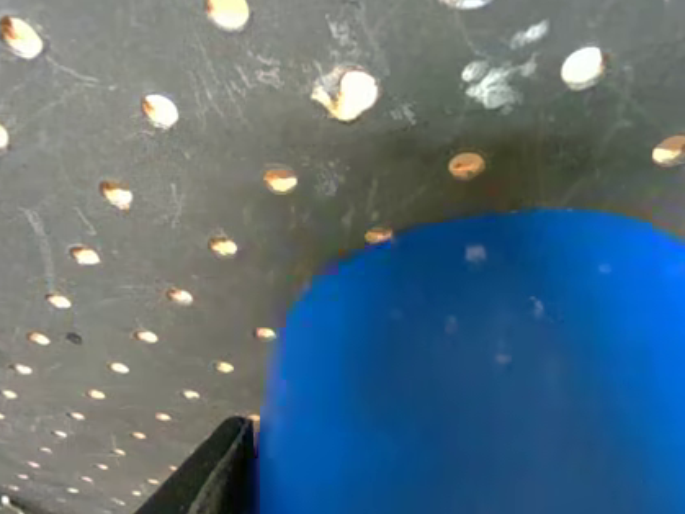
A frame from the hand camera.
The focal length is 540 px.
[request] For this image, determine the depth of point (489, 270). (in cm) Format: JSON
[reply] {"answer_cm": 6.8}
[request] Looking at this photo, what's the depth of point (111, 342) (cm)? Format: JSON
[reply] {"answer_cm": 11.5}
[request] For this image, is point (342, 200) less than 4 cm away from the camera? Format: JSON
[reply] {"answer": false}
[request] How far away from the viewer does point (334, 272) sit (cm)? Format: JSON
[reply] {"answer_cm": 8.9}
[request] How far is point (111, 342) located from point (334, 272) (cm)? Format: JSON
[reply] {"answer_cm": 5.8}
[request] quick q: point (241, 148) under 10 cm from the cam? Format: JSON
[reply] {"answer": true}
[request] Would you say point (491, 241) sits under 10 cm away from the camera? Format: JSON
[reply] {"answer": true}
